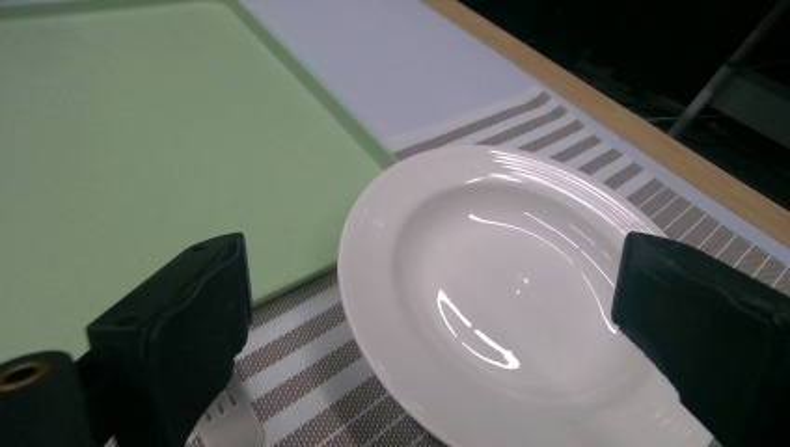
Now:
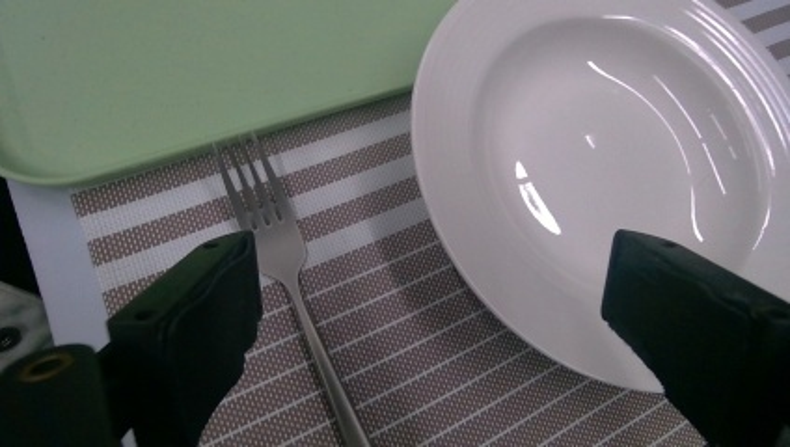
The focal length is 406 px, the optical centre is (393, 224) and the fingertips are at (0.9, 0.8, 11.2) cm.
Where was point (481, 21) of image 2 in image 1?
[381, 203]
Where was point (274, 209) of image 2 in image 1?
[228, 396]
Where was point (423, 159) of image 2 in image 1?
[355, 315]
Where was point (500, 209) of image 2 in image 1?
[434, 346]
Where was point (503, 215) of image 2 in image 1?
[438, 350]
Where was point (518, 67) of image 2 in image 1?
[421, 230]
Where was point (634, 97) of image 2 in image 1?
[518, 231]
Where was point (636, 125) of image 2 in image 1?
[527, 251]
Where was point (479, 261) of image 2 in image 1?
[424, 397]
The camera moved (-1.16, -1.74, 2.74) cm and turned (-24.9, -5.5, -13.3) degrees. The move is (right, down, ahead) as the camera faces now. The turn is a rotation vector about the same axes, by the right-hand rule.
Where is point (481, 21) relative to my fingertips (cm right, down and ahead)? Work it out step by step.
In image 1: (381, 203)
Lens distortion: small
With the camera's turn undone = (381, 203) rotated by (24.9, 5.5, 13.3) degrees = (450, 13)
Disparity in x = 450 - 481 = -31 px
Pixels from centre = 450 - 393 = 57 px
Depth = (focal length * move right - pixels from centre * move ahead) / disparity = (406 * (-1.16) - 57 * 2.74) / (-31) = (-470.96 - 156.18) / (-31) = -627.14 / (-31) = 20.2 cm
Right of the camera = (x - centre x) * depth / focal length = (481 - 393) * 20.2 / 406 = 4.4 cm
Down from the camera = (y - centre y) * depth / focal length = (21 - 224) * 20.2 / 406 = -10.1 cm
From the fingertips = (right, down, depth) - fingertips = (4.4, -10.1, 20.2) - (0.9, 0.8, 11.2) = (3.5, -10.9, 9.0) cm
Between the fingers? no
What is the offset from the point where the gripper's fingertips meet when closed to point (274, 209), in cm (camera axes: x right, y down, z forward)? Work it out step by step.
In image 1: (228, 396)
Lens distortion: small
With the camera's turn undone = (228, 396) rotated by (24.9, 5.5, 13.3) degrees = (268, 176)
Disparity in y = 176 - 209 = -33 px
Pixels from centre = 176 - 224 = -48 px
Depth = (focal length * move down - pixels from centre * move ahead) / disparity = (406 * (-1.74) - (-48) * 2.74) / (-33) = (-706.44 - (-131.52)) / (-33) = -574.92 / (-33) = 17.4 cm
Right of the camera = (x - centre x) * depth / focal length = (274 - 393) * 17.4 / 406 = -5.1 cm
Down from the camera = (y - centre y) * depth / focal length = (209 - 224) * 17.4 / 406 = -0.6 cm
From the fingertips = (right, down, depth) - fingertips = (-5.1, -0.6, 17.4) - (0.9, 0.8, 11.2) = (-6.0, -1.4, 6.2) cm
Between the fingers? no
